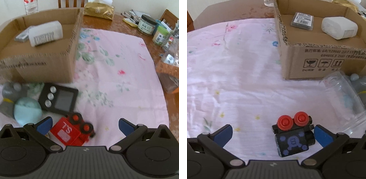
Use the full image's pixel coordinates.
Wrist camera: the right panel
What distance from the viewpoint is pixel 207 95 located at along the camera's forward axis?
0.625 ft

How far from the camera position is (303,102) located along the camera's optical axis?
0.19 meters

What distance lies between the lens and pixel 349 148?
7.8cm

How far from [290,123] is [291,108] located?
0.158ft

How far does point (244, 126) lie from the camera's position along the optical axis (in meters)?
0.17

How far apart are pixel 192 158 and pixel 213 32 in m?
0.35

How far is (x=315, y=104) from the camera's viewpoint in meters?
0.19

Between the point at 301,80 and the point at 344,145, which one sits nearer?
the point at 344,145

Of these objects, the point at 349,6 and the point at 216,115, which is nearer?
the point at 216,115

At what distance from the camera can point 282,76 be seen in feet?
0.70

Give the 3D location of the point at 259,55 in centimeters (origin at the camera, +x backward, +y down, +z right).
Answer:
(-24.4, -6.9, -3.4)

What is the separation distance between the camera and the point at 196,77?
211 mm

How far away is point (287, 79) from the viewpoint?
0.698 feet

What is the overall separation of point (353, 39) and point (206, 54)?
0.37 meters

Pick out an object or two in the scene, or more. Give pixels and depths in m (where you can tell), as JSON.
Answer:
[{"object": "clear plastic cup", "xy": [342, 99]}, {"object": "white container", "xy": [339, 26], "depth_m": 0.234}, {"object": "grey pack", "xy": [302, 20], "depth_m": 0.288}, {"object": "cardboard box", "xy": [333, 65], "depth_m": 0.186}]

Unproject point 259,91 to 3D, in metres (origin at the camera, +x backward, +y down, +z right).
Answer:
(-0.199, 0.004, -0.027)

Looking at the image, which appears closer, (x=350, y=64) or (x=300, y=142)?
(x=300, y=142)

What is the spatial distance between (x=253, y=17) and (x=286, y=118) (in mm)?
350
